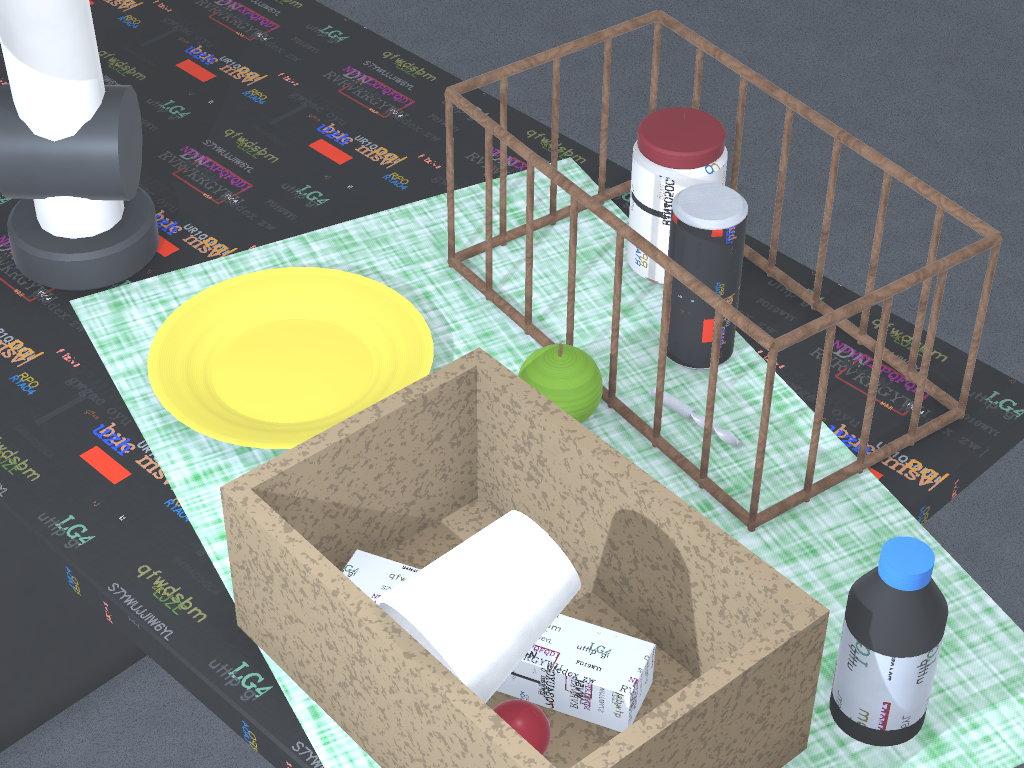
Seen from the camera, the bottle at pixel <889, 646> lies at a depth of 1.08m.
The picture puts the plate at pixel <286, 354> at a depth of 1.40m.
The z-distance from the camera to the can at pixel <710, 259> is 1.33m.
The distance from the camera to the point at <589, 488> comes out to 1.17m.
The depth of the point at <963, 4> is 3.70m.
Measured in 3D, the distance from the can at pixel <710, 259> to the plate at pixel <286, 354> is 0.32m.
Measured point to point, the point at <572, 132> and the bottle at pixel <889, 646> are 2.35m apart.
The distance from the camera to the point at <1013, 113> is 3.41m.
